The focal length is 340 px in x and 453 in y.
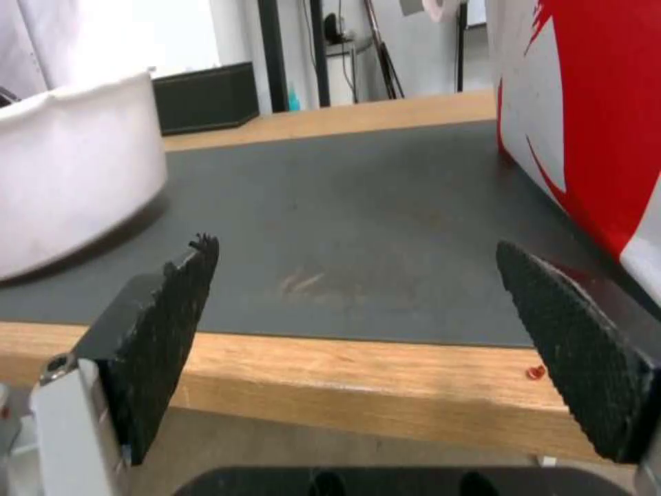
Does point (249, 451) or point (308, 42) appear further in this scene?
point (308, 42)

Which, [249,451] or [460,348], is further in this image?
[249,451]

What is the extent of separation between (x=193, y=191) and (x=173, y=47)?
552mm

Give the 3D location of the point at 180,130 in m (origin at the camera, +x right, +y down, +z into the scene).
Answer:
(-0.344, -0.197, 0.758)

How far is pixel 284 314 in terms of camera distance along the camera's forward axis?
0.222 meters

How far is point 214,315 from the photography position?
0.231 meters

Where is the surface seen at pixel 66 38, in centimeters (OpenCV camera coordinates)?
(-70.3, -41.2, 87.9)

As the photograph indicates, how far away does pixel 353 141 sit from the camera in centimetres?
50.7

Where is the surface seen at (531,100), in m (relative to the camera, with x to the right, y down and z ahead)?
(0.129, -0.070, 0.215)

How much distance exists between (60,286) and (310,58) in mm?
1435

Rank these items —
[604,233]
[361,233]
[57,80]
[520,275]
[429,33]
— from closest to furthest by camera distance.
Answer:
[520,275] < [604,233] < [361,233] < [57,80] < [429,33]

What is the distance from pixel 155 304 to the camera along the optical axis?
85 millimetres

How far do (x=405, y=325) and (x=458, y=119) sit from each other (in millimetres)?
411

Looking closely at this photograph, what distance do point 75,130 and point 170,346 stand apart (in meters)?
0.281

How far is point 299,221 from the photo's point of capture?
322 millimetres

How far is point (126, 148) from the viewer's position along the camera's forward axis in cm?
32.6

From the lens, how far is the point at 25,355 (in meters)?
0.234

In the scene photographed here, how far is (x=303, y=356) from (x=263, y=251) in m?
0.112

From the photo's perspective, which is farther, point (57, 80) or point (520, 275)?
point (57, 80)

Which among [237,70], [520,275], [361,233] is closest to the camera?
[520,275]

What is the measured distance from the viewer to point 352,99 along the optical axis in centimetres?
189.3

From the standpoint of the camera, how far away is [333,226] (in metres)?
0.305

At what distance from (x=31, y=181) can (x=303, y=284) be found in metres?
0.248
